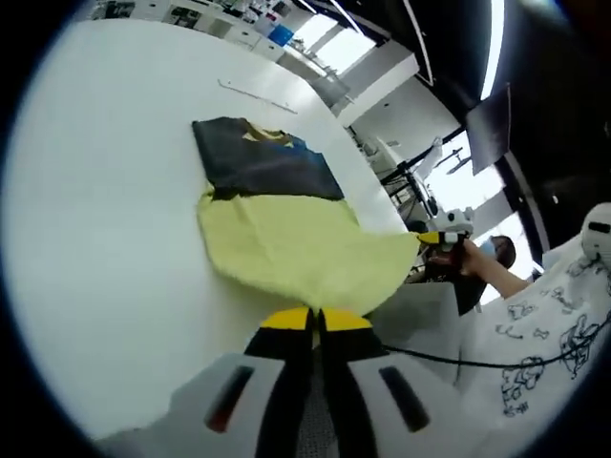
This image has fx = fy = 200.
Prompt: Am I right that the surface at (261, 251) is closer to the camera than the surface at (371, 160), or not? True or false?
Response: True.

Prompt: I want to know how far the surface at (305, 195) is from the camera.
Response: 0.38 m or so.

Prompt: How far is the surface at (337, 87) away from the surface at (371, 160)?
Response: Looks like 1.26 m.

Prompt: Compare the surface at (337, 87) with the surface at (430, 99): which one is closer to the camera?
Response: Closer: the surface at (337, 87)

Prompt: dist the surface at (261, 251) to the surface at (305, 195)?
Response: About 0.18 m apart.

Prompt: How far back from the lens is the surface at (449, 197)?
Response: About 3.80 m.

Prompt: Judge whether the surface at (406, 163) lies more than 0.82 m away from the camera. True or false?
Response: True.

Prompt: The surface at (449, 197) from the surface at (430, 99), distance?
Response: My estimate is 2.57 m.

